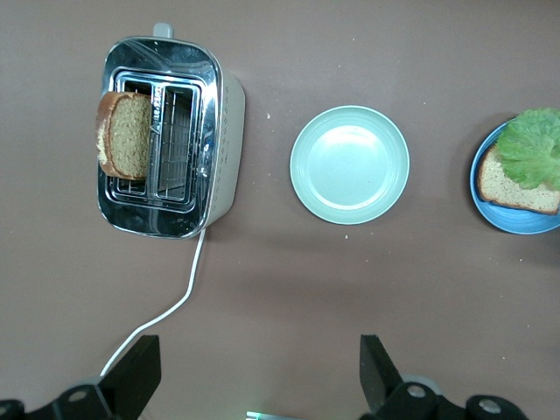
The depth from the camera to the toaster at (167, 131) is 43.4 cm.
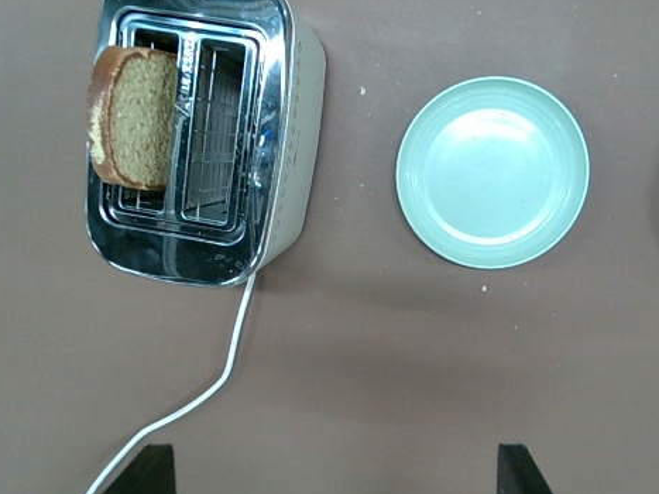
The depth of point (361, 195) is 60.1 cm.
